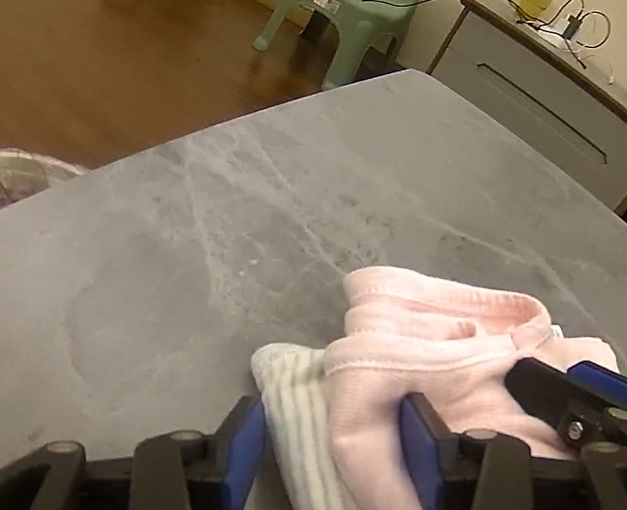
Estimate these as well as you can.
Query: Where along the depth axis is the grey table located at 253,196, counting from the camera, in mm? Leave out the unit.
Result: 248
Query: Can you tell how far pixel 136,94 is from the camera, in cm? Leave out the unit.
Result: 122.6
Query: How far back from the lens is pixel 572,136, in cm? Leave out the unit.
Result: 122.5
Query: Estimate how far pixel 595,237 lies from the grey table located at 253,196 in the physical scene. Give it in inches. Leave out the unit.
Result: 11.2
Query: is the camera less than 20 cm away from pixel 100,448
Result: yes
